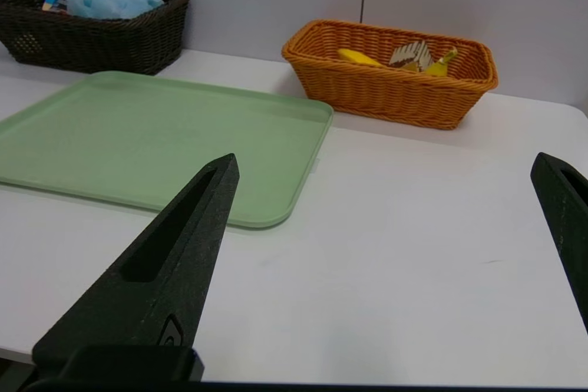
Before I go further, how long is the orange basket? [centimeters] Answer in a sentence.
I'd put the orange basket at 26.0 centimeters.
Find the distance between the green tray and the camera. [centimeters] Tell me briefly.
Approximately 45.5 centimeters.
How far does the orange basket lie from the point of view of this shot? [centimeters] Answer in a sentence.
It's 51.8 centimeters away.
